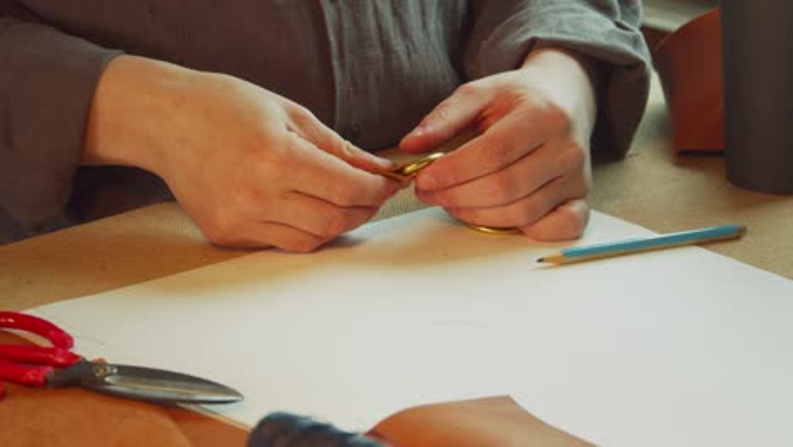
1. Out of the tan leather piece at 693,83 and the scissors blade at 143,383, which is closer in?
the scissors blade
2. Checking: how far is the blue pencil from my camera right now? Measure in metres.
approximately 1.32 m
